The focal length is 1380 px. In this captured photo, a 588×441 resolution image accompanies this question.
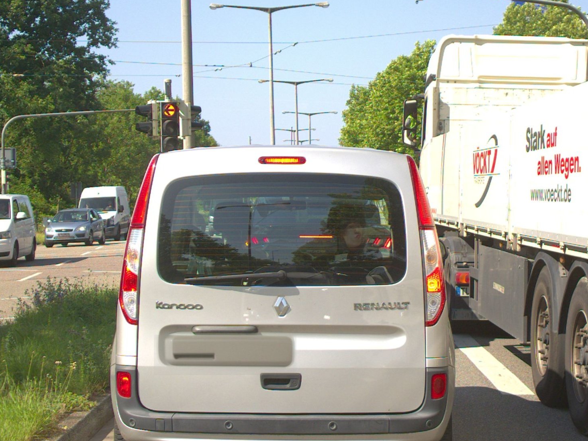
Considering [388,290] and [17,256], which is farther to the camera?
[17,256]

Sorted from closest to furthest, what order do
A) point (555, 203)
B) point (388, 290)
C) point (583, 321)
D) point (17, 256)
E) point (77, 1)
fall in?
point (388, 290) → point (583, 321) → point (555, 203) → point (17, 256) → point (77, 1)

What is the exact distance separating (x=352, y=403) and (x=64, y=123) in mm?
65918

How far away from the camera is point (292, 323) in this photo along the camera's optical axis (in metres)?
6.62

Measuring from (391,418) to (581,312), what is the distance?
116 inches

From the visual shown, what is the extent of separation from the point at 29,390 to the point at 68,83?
63901 millimetres

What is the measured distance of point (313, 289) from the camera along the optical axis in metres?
6.63

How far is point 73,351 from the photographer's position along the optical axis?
1112 cm

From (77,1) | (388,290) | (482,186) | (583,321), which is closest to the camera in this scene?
(388,290)

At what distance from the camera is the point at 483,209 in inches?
539

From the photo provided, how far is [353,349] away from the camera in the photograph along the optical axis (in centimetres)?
667

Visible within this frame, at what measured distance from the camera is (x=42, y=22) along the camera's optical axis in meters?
75.7

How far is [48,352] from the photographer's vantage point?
11.1 meters

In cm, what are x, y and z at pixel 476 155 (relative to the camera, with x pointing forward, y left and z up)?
(1436, -191, 68)

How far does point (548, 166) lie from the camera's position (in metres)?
10.1

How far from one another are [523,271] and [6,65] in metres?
61.5

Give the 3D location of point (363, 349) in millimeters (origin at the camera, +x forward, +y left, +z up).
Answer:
(6676, -337, -621)

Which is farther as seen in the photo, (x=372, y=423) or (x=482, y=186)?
(x=482, y=186)

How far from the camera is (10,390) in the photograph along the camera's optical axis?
869cm

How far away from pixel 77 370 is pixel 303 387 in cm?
381

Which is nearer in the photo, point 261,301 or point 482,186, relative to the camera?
point 261,301

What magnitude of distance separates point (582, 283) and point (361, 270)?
1.72 metres

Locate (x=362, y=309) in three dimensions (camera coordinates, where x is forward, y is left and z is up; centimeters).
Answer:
(665, -33, -43)
